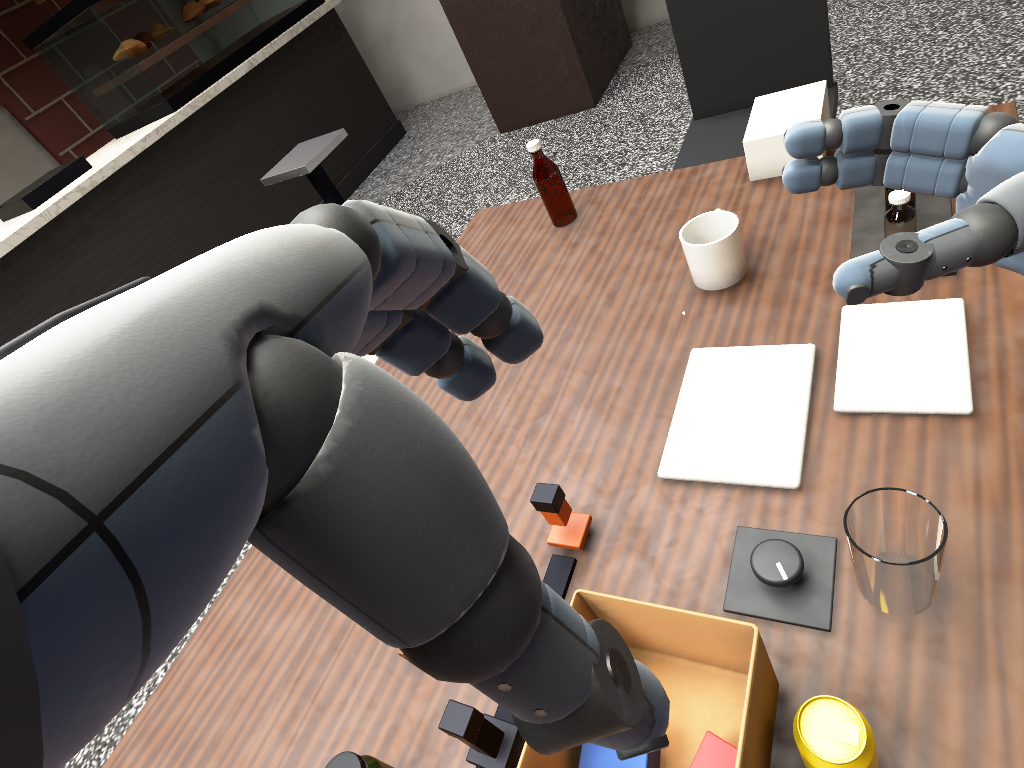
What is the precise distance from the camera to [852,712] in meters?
0.443

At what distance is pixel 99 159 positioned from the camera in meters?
3.419

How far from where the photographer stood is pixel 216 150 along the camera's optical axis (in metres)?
3.654

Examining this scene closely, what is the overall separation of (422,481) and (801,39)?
2.053 metres

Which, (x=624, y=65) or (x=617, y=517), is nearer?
(x=617, y=517)

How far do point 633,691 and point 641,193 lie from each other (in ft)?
4.058

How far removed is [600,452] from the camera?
815mm

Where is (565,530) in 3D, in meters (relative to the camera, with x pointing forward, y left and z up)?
(0.728, -0.064, -0.176)

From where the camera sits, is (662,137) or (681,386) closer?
(681,386)

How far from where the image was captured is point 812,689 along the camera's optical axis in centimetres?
53.1

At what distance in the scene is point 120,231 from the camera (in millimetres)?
3206

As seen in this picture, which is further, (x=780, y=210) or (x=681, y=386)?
(x=780, y=210)

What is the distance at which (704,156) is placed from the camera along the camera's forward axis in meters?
1.788

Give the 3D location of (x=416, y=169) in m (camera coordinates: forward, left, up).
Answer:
(4.292, 0.675, 1.515)

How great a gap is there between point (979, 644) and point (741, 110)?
69.82 inches

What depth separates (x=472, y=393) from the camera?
18.5 centimetres

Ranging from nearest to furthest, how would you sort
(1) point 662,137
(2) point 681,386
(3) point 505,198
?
(2) point 681,386
(1) point 662,137
(3) point 505,198

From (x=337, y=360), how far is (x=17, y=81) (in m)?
6.071

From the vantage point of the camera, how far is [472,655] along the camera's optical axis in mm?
82

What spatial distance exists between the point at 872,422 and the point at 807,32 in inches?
58.08

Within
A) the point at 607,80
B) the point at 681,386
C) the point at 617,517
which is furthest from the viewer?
the point at 607,80

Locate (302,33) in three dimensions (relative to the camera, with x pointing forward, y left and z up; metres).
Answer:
(4.180, 1.441, 2.411)

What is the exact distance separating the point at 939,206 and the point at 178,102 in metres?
3.864
